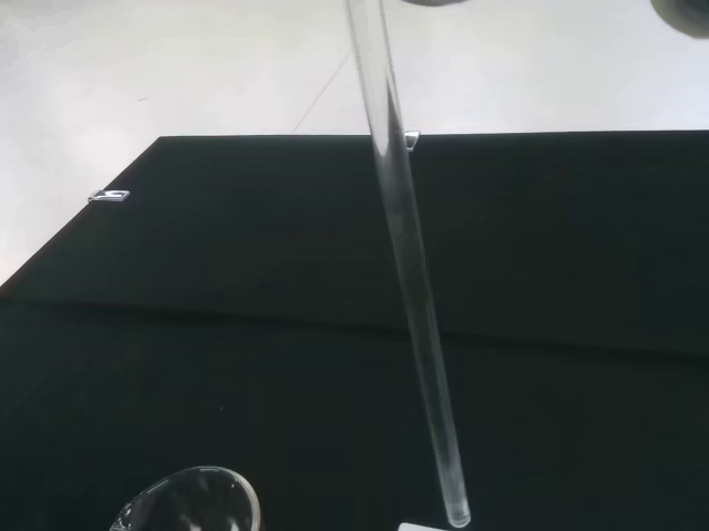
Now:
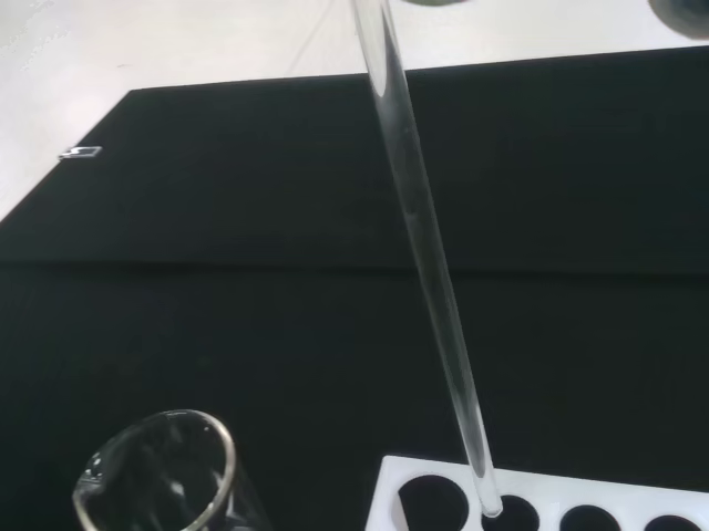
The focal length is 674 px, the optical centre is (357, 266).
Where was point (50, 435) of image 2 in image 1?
[71, 477]
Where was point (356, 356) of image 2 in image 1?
[369, 415]
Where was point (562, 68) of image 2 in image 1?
[574, 141]
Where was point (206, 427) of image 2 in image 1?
[233, 484]
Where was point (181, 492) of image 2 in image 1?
out of view
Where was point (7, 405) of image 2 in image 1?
[30, 444]
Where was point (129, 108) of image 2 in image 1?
[156, 155]
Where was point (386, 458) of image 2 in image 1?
[401, 525]
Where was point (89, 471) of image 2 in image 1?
[120, 520]
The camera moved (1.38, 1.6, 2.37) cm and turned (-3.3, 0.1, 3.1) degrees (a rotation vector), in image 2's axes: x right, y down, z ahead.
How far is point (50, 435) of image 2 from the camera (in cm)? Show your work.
In image 1: (71, 477)
Lens distortion: small
Without the rotation = (71, 477) rotated by (3.3, -0.1, -3.1) degrees = (85, 450)
Shift in x = 85 - 50 = 35 px
Pixels from centre = 85 - 357 = -272 px
Depth = (focal length × move right - pixels from centre × move ahead) / shift = (674 × 1.38 - (-272) × 2.37) / 35 = (930.12 - (-644.64)) / 35 = 1574.76 / 35 = 45.0 cm
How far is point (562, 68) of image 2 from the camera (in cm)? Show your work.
In image 1: (574, 141)
Lens distortion: small
Without the rotation = (574, 141) rotated by (3.3, -0.1, -3.1) degrees = (567, 89)
Shift in y = 89 - 68 = 21 px
Pixels from centre = 89 - 266 = -177 px
Depth = (focal length × move down - pixels from centre × move ahead) / shift = (674 × 1.6 - (-177) × 2.37) / 21 = (1078.4 - (-419.49)) / 21 = 1497.89 / 21 = 71.3 cm
